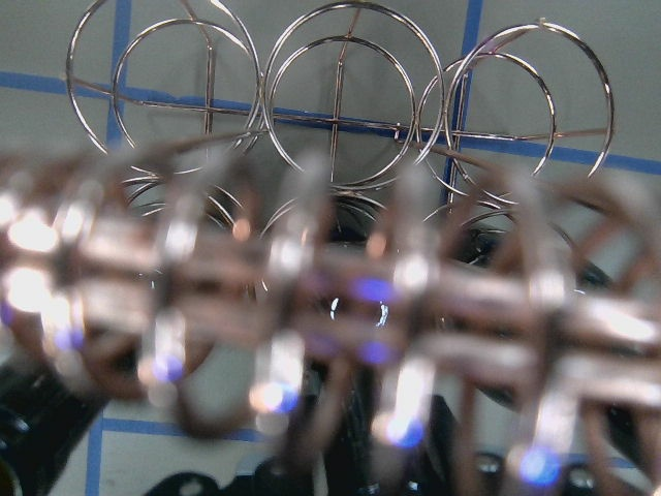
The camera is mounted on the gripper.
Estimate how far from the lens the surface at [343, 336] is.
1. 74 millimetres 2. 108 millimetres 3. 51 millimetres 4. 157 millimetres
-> 2
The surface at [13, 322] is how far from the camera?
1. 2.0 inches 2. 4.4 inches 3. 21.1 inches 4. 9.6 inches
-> 2
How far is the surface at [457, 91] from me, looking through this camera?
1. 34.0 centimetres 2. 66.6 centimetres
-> 1
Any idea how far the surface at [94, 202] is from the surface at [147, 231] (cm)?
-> 1.6 centimetres
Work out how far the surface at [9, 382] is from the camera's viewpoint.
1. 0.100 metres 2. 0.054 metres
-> 1
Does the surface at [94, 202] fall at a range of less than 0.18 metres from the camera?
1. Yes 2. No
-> 1
